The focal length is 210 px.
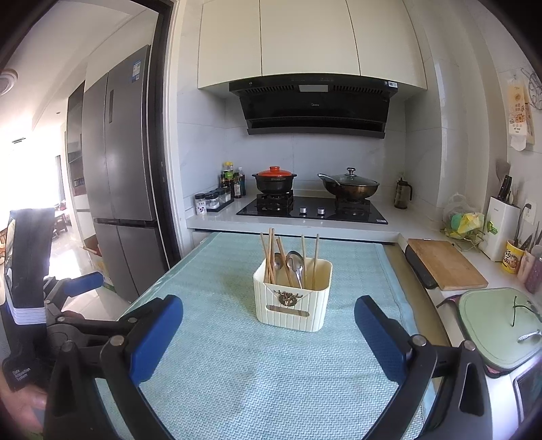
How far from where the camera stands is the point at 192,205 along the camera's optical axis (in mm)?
1061

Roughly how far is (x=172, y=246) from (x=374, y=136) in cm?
133.2

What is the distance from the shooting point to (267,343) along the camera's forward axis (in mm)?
404

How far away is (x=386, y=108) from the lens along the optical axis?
2.899 ft

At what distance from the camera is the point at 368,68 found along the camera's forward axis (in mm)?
682

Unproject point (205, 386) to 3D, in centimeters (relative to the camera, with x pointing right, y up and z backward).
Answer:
(-11.6, -28.5, -30.0)

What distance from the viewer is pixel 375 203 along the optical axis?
119.7 centimetres

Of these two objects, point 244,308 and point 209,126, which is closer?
point 244,308

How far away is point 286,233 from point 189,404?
74.8cm

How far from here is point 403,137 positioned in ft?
3.472

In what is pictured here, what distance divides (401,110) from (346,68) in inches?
22.97

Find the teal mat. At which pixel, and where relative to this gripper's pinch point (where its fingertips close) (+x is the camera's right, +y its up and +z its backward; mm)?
(257,379), offset (-20, -232, -188)

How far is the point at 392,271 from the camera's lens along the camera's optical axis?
2.036 ft

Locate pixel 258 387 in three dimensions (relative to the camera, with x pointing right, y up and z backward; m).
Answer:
(-0.017, -0.276, -0.302)

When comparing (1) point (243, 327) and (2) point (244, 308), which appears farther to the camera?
(2) point (244, 308)

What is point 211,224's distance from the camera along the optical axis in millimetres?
990

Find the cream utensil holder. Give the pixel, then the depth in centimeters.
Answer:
(292, 298), 40.0 centimeters

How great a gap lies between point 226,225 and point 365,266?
0.629m

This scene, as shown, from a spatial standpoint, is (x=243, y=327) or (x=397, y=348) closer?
(x=397, y=348)
